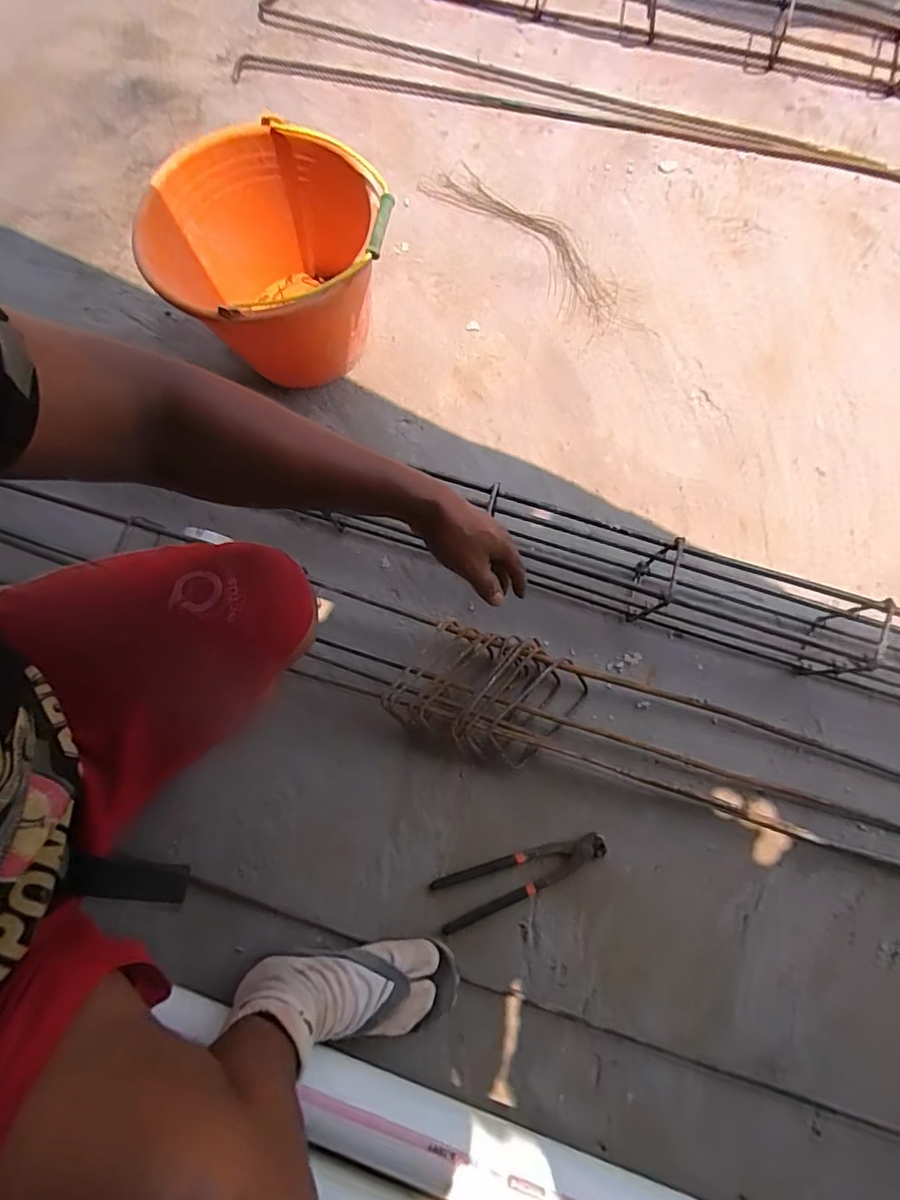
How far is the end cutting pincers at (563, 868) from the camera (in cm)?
72.3
